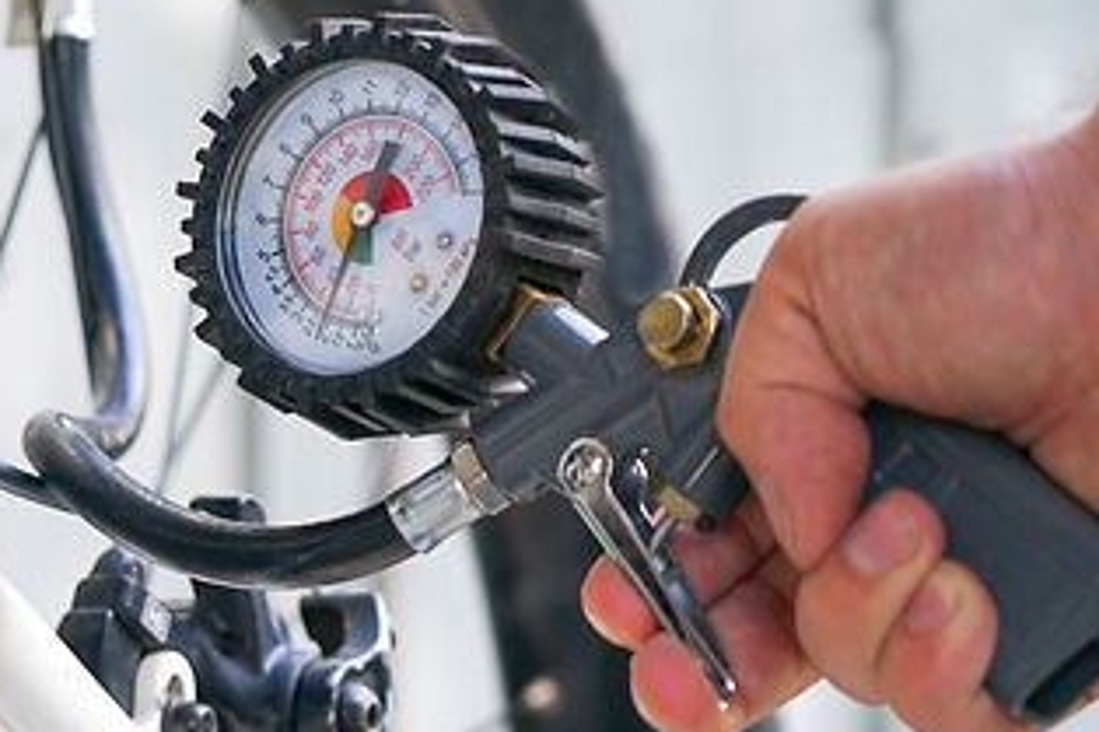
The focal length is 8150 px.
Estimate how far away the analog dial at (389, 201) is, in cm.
150.8
